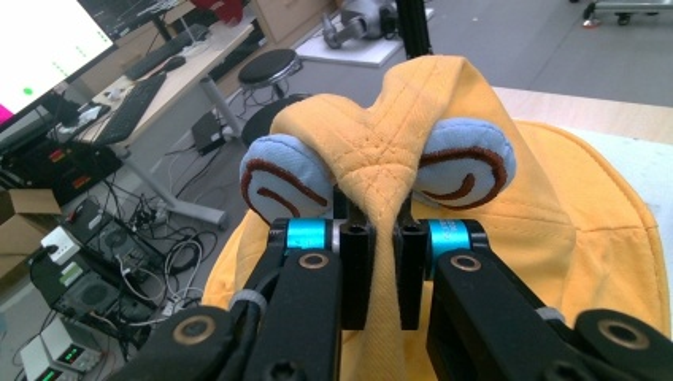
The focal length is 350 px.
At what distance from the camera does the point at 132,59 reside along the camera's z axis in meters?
1.924

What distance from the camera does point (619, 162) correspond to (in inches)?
19.91

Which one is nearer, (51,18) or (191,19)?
(51,18)

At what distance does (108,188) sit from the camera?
2.212 m

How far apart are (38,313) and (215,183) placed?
1016 millimetres

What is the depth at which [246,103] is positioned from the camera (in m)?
2.444

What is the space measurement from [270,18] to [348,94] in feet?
3.257

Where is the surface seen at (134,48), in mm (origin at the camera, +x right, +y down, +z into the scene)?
(-1135, -797, 1916)

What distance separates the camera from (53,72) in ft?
3.976

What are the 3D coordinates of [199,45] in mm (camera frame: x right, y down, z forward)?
(-607, -642, 1514)

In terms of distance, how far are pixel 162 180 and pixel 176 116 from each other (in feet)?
1.737

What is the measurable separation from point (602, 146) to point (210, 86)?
1.703m

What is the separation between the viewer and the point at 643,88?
4.562ft

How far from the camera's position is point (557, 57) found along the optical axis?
1677 millimetres

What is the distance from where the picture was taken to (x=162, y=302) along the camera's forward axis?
141.6 cm

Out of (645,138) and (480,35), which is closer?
(645,138)

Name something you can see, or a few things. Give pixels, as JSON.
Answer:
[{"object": "hat", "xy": [381, 191]}]

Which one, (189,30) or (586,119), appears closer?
(586,119)
